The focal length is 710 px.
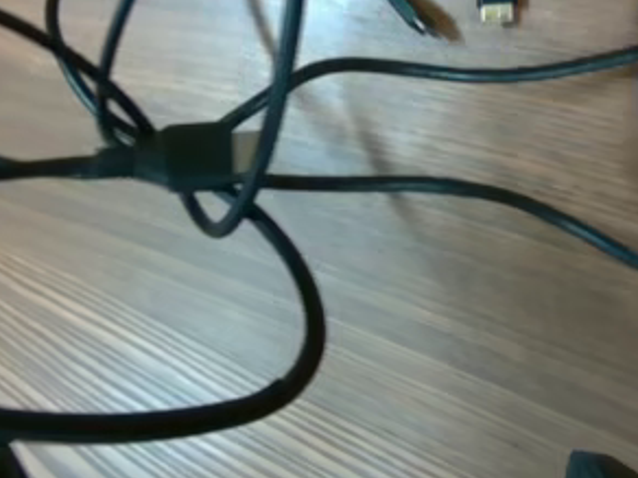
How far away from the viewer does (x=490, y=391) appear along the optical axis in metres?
0.304

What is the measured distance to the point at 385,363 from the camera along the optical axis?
329 mm

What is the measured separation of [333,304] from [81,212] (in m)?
0.180

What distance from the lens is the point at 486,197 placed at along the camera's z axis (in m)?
0.296

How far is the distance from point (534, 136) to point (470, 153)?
0.088ft

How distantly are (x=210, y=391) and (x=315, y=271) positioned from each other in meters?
0.098

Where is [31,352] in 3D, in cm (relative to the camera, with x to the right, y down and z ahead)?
(-19.1, 7.6, 46.6)

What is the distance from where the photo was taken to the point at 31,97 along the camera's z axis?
442 millimetres

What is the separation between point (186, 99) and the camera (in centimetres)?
37.6

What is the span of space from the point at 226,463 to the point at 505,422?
6.34 inches

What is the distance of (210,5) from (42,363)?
0.259 meters

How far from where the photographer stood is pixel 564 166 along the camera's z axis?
0.917 feet

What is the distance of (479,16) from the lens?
291mm

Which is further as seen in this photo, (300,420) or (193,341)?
(193,341)

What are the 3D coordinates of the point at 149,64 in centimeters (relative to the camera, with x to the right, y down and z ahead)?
(-9.4, -9.7, 38.7)

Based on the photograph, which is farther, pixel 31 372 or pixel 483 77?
pixel 31 372

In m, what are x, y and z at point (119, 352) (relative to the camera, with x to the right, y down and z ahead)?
(-0.120, 0.068, 0.422)

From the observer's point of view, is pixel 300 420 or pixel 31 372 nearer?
pixel 300 420

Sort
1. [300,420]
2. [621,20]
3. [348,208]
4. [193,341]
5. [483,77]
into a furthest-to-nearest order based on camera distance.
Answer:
[193,341] → [300,420] → [348,208] → [483,77] → [621,20]

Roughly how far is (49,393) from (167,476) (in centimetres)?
10.8

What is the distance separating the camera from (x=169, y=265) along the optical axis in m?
0.393

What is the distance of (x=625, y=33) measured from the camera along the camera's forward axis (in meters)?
0.264

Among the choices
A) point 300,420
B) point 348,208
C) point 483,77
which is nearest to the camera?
point 483,77
